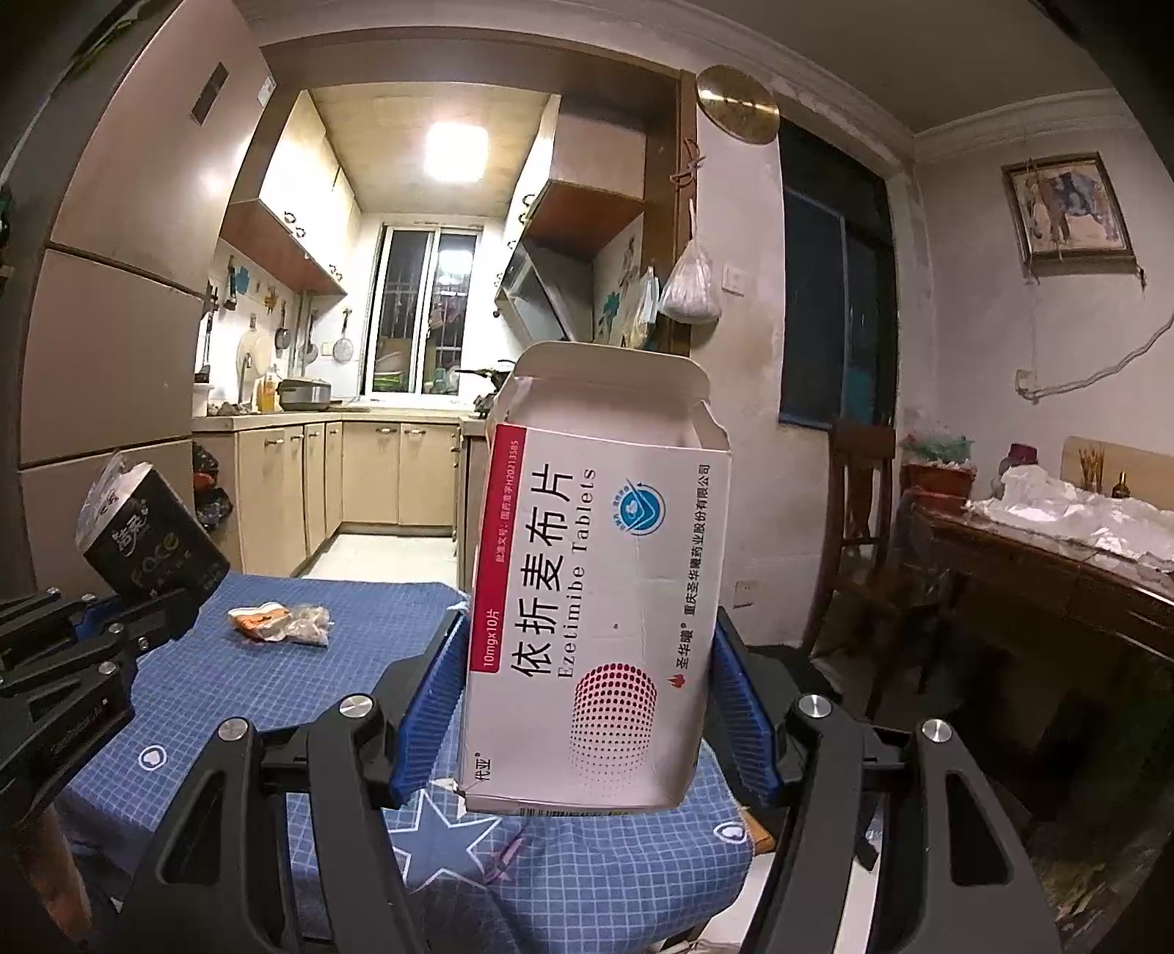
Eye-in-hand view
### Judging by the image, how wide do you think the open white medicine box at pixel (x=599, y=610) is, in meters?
About 0.06 m across.

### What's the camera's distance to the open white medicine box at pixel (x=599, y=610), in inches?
The depth is 4 in.

